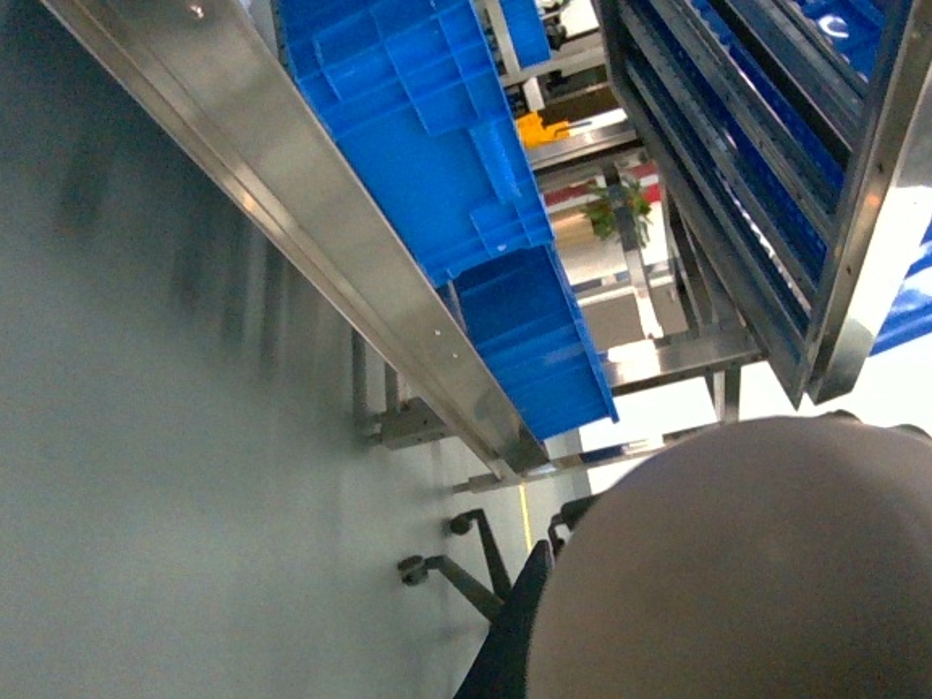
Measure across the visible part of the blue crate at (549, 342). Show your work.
Real size ≈ 15.1 cm
Endpoints: (489, 365), (586, 328)
Size in pixels = √((586 − 489)² + (365 − 328)²) = 104 px
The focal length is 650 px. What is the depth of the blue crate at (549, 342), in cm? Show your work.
Depth = focal length × real size / size in pixels = 650 × 15.1 / 104 = 94.4 cm
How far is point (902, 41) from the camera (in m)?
0.539
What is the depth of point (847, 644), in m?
0.072
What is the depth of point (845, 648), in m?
0.072
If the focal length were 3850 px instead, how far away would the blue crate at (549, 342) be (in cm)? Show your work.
Depth = focal length × real size / size in pixels = 3850 × 15.1 / 104 = 559.0 cm
